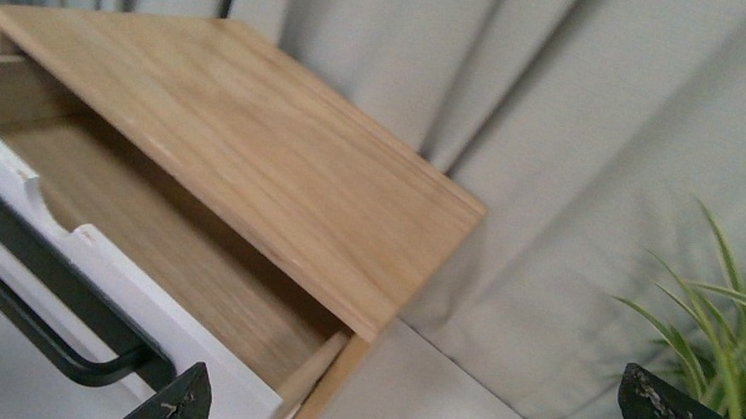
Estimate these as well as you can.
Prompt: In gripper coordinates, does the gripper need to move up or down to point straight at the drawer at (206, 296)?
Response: down

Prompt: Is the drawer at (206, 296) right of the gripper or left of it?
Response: left

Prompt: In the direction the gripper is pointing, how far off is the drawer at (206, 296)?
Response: roughly 0.217 m

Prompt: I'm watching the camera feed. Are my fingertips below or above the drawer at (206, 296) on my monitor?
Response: below

